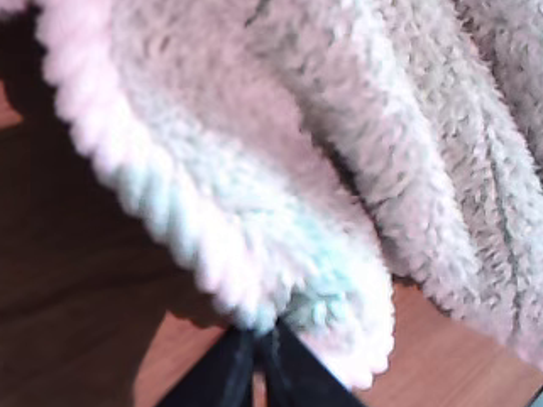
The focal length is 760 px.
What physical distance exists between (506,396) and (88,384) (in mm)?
158

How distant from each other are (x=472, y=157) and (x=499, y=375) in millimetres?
109

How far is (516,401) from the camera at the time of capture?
0.850 ft

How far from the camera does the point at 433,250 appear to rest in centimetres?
15.1

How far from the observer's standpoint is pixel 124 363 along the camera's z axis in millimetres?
150

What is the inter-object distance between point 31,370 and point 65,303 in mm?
13

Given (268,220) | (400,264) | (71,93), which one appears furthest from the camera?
(400,264)

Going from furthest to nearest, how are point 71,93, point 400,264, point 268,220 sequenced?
point 400,264, point 268,220, point 71,93

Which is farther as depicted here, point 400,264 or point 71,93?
point 400,264

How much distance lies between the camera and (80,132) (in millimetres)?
113

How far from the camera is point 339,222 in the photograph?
0.146 meters

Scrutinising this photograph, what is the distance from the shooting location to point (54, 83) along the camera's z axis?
111 millimetres

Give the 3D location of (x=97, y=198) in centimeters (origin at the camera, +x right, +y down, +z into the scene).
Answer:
(-3.3, -0.1, 14.4)

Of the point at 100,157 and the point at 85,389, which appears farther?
the point at 85,389

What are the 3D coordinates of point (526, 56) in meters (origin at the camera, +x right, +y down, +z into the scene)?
(0.057, -0.033, 0.173)

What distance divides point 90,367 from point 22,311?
1.9 centimetres

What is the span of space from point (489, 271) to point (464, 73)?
4.6 cm

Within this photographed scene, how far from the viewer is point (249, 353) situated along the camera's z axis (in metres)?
0.118

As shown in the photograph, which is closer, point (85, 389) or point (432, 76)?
point (85, 389)

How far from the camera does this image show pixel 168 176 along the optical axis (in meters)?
0.119

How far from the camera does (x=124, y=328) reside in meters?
0.150

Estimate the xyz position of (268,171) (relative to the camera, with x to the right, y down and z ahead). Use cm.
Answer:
(-0.1, -0.6, 13.6)
